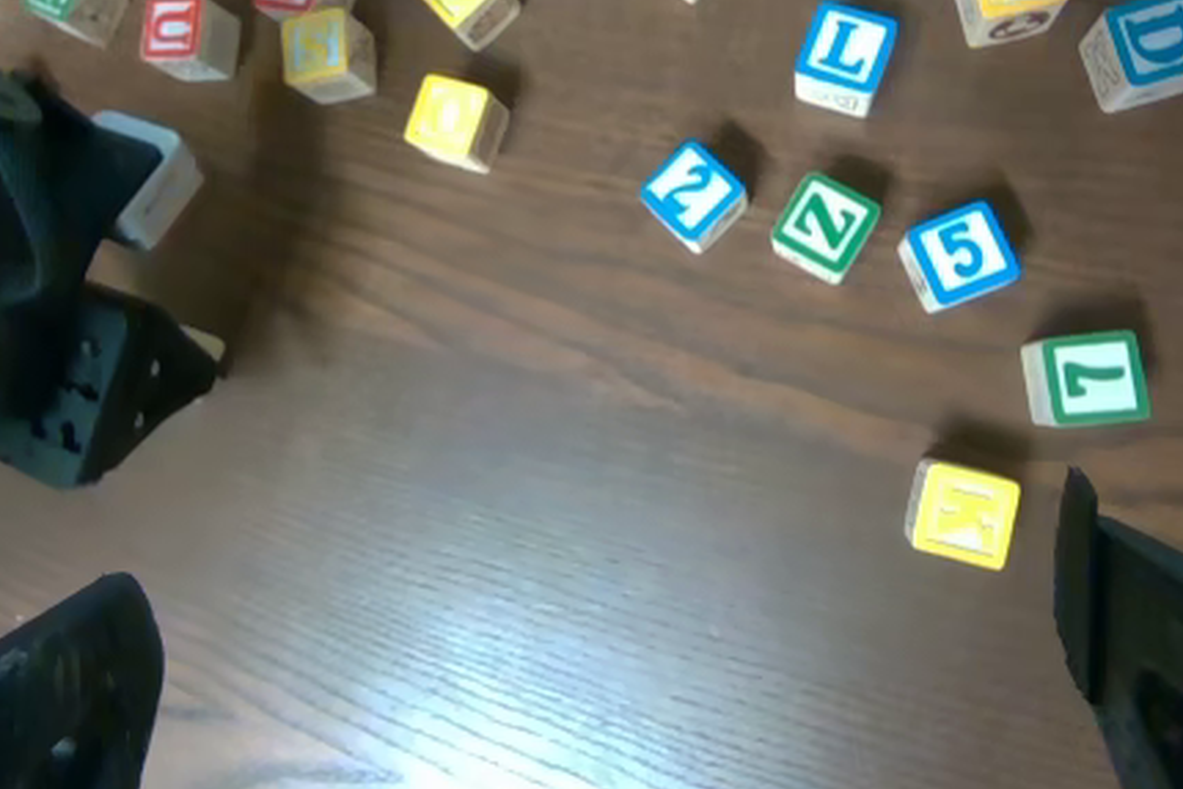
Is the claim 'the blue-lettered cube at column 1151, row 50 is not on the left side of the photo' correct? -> Yes.
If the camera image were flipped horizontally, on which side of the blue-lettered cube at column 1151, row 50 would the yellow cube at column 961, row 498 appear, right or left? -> Right.
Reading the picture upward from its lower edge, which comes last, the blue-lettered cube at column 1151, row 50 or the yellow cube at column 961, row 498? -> The blue-lettered cube.
